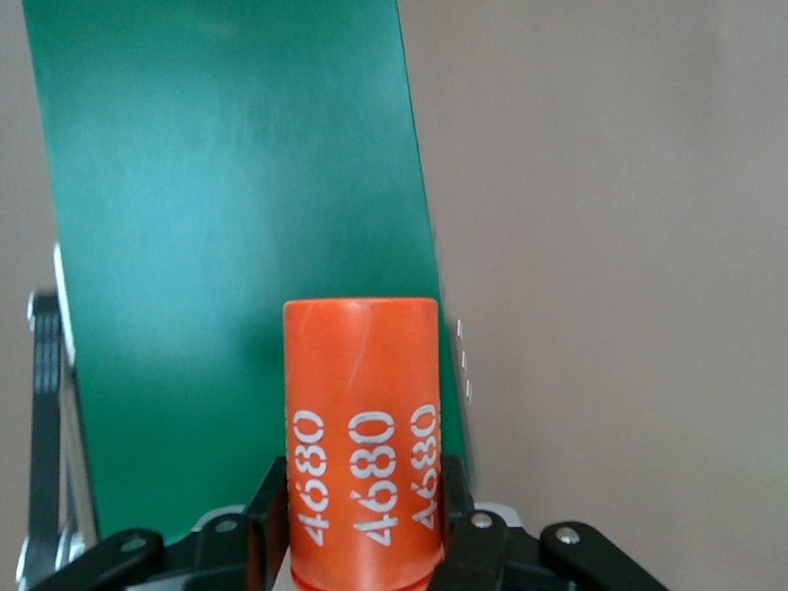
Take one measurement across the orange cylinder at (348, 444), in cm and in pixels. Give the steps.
Real size ≈ 4.4 cm
Opposite edges: (286, 447), (439, 442)
Size in pixels = √((439 − 286)² + (447 − 442)²) = 153 px
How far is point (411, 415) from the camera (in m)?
0.13
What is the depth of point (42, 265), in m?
0.25
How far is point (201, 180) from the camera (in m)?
0.20
